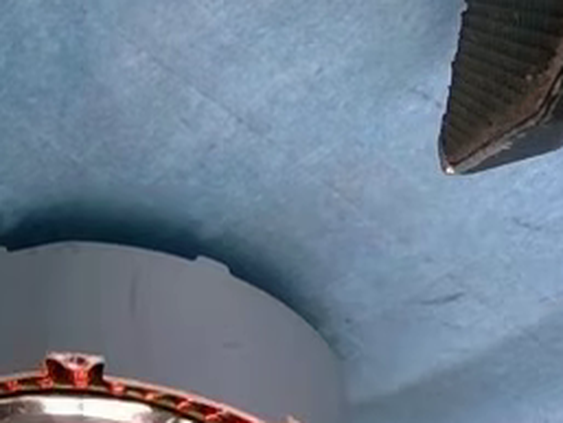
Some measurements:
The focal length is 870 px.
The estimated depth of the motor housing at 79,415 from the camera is 13 cm.
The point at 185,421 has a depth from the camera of 13 cm.
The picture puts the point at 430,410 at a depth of 17 cm.
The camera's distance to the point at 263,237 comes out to 14 cm.
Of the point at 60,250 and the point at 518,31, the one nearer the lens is the point at 518,31.
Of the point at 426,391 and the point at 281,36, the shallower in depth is the point at 281,36.
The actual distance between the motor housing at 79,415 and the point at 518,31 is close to 8 cm.
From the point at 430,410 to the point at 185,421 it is 6 cm.
